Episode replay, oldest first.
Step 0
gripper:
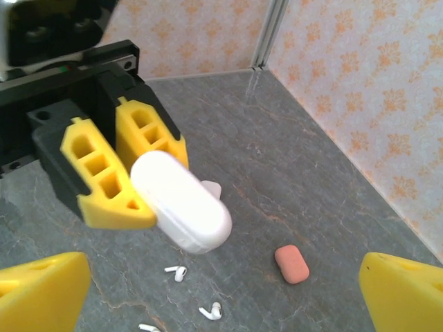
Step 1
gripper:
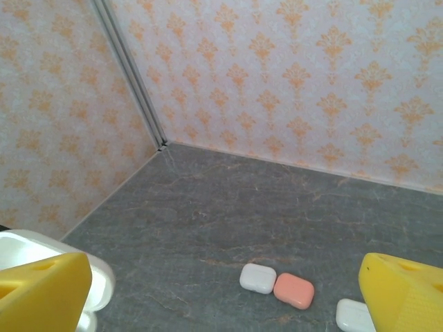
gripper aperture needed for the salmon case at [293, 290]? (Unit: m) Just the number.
0.059

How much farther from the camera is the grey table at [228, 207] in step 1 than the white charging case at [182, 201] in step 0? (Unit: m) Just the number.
0.487

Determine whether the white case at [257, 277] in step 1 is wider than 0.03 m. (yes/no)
yes

